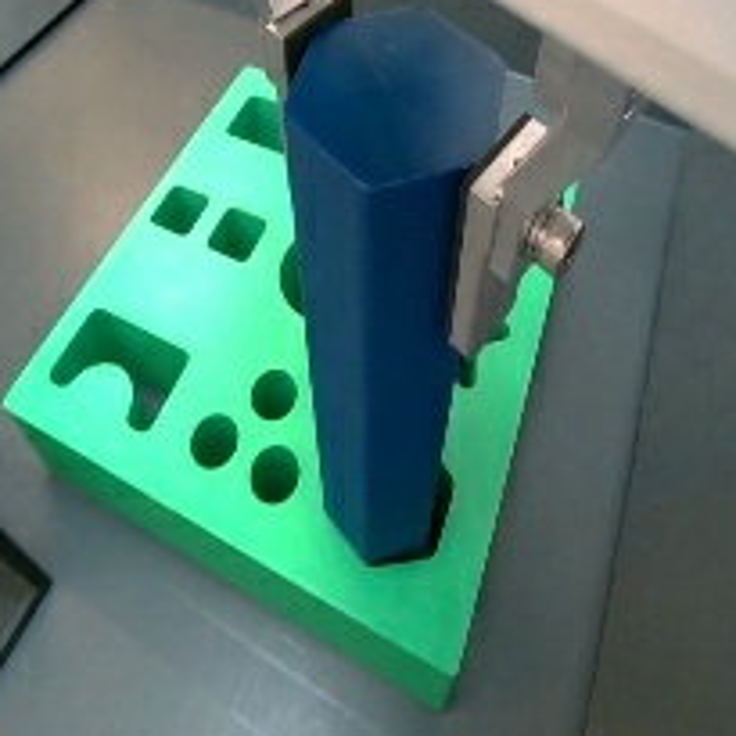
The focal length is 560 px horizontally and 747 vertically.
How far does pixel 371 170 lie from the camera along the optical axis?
4.56 inches

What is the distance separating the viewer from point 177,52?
1.590 feet

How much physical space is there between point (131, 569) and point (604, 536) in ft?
0.791

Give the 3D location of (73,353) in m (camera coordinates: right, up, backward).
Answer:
(-0.152, 0.006, -0.287)

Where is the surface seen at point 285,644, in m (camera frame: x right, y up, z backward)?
(-0.039, -0.098, -0.265)

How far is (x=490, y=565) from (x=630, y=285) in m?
0.176

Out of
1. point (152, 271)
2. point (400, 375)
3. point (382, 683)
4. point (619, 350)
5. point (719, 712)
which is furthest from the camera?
point (619, 350)

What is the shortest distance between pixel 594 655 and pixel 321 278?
0.203 m

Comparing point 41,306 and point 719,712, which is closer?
point 719,712

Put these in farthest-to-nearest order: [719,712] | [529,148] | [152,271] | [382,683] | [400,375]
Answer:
[152,271] → [382,683] → [719,712] → [400,375] → [529,148]

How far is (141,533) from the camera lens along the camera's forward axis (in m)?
0.290

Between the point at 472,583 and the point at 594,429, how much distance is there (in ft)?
0.419

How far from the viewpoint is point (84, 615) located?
272 mm

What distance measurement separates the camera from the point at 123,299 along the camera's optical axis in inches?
11.58

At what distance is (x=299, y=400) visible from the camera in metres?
0.266

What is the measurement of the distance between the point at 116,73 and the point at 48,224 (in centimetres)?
13.9

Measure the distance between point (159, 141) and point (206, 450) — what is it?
0.242 meters

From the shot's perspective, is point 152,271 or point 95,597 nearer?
point 95,597

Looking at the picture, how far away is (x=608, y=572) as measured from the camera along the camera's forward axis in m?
0.279

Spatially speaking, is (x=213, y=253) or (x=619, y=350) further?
(x=619, y=350)

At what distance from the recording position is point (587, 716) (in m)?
0.250

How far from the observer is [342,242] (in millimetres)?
128

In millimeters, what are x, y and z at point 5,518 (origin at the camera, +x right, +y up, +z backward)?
(-193, -60, -295)
